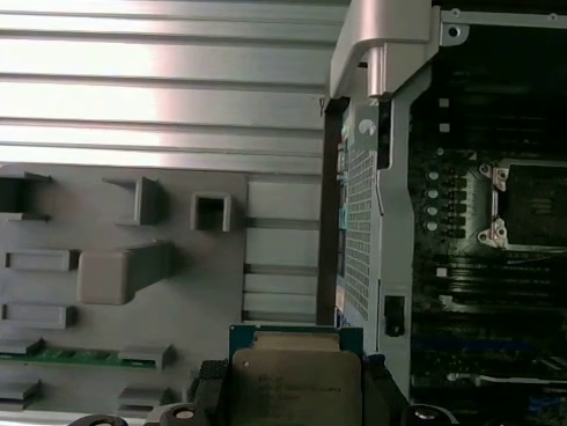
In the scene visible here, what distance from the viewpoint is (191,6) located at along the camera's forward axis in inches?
15.83

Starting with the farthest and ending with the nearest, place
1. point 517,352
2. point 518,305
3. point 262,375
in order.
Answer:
1. point 518,305
2. point 517,352
3. point 262,375

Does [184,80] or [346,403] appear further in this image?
[184,80]

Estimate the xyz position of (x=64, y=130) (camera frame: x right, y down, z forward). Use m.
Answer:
(-0.194, -0.073, 0.397)

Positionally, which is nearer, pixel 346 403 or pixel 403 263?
pixel 346 403

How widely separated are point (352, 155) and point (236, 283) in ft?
0.48

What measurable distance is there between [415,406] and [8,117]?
1.363 feet

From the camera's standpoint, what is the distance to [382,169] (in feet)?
0.80

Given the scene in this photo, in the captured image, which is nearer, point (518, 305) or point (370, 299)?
point (370, 299)

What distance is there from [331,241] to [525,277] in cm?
16.0

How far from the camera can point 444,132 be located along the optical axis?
37.7cm

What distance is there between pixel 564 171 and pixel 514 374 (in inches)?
6.80

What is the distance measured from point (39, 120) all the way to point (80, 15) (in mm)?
102

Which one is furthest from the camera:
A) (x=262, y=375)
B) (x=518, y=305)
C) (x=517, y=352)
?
(x=518, y=305)

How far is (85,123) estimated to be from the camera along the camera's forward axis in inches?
15.68

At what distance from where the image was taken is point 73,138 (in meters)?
0.40

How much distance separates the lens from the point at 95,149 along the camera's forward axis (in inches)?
15.63

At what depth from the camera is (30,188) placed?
1.273 feet

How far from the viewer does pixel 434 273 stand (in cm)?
37.6

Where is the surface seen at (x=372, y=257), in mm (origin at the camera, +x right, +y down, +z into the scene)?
(47, 24, 248)

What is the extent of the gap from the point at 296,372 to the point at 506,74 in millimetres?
286

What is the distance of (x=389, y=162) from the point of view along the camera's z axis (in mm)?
247

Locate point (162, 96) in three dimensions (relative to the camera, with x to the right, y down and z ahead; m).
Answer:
(-0.107, -0.103, 0.399)
